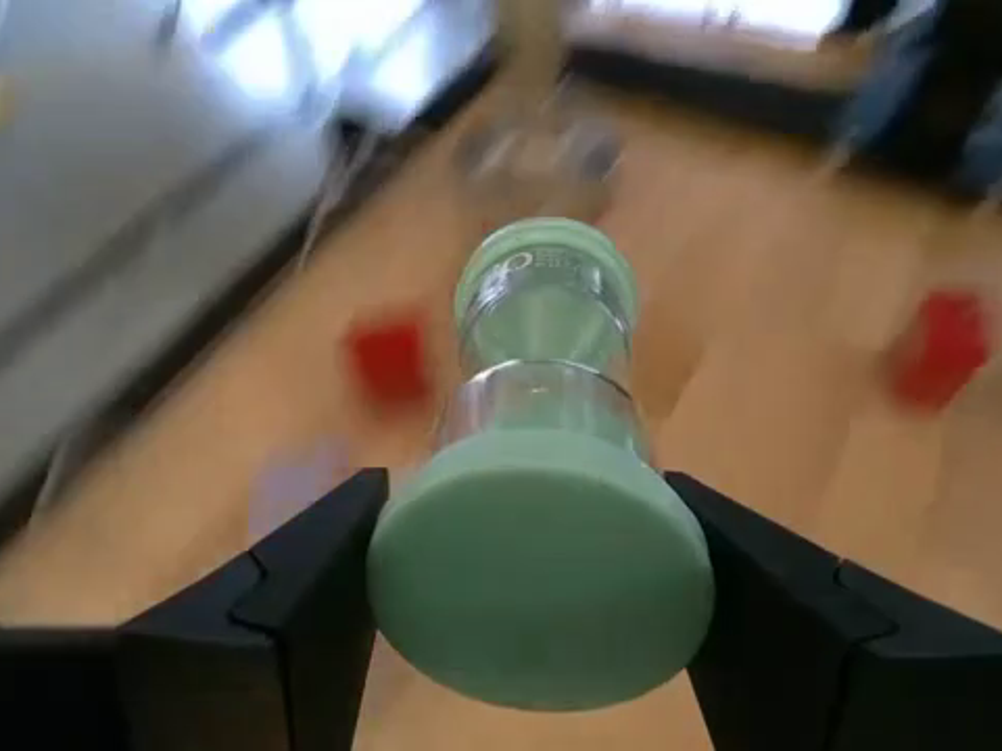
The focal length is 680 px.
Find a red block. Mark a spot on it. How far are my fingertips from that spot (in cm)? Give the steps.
Where the fingertips would meet: pixel (517, 500), depth: about 11.0 cm
Red block: pixel (942, 347), depth: about 36.1 cm
Ahead = object depth - fingertip depth = 36.1 - 11.0 = 25.1 cm
Right of the fingertips: about 25.3 cm
Down from the fingertips: about -3.8 cm
Straight-line distance = sqrt(ahead^2 + right^2 + down^2) = sqrt(25.1^2 + 25.3^2 + (-3.8)^2) = 35.8 cm
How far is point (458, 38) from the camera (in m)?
0.663
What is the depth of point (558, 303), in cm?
12.2
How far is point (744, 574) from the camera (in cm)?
7.6
